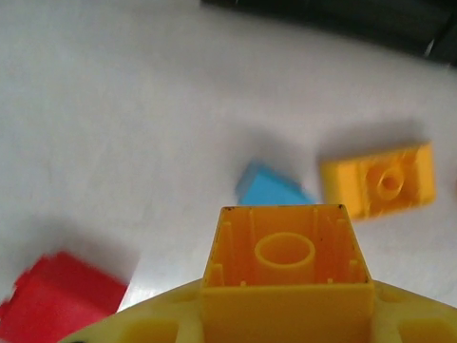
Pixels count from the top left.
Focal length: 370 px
**Question:** The yellow lego near (391, 181) would end up on which side, left or right, if the picture were turned through 360°?
**Answer:** right

**Question:** Which would survive longer if the image were gradually cropped from the right: the yellow lego near (391, 181) or the small blue brick near (261, 187)?
**Answer:** the small blue brick

